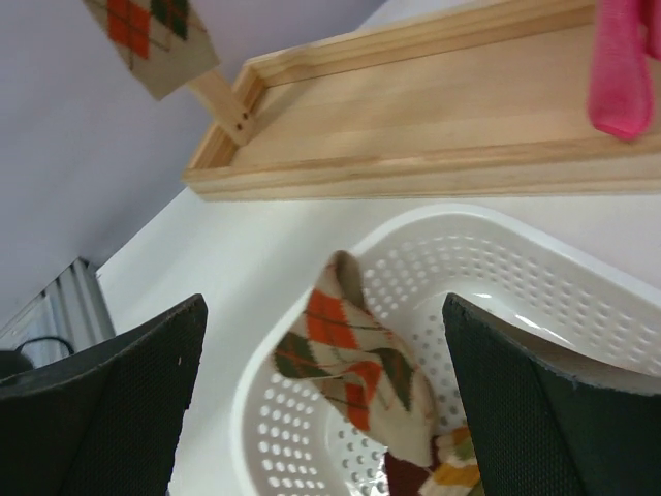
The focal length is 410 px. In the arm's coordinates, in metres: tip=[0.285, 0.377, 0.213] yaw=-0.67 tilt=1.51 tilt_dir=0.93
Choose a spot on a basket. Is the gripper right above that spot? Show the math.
Basket: pixel (294, 448)
Spot straight below the gripper: (410, 399)
Error right in the picture ~ -0.098 m
Error up in the picture ~ -0.014 m
Picture right, in the arm's axes = (cos(yaw), sin(yaw)) = (cos(-0.67), sin(-0.67)) = (0.784, -0.621)
Picture up, in the arm's axes = (-sin(yaw), cos(yaw)) = (0.621, 0.784)
Move = error right * picture right + error up * picture up = -0.098 * (0.784, -0.621) + (-0.014) * (0.621, 0.784) = (-0.086, 0.050) m
Target = tip + move = (0.285, 0.377) + (-0.086, 0.050) = (0.199, 0.427) m
Distance to move = sqrt((-0.086)**2 + 0.050**2) = 0.099 m
Lined up (within 0.02 m)? 0.099 >= 0.02, so no
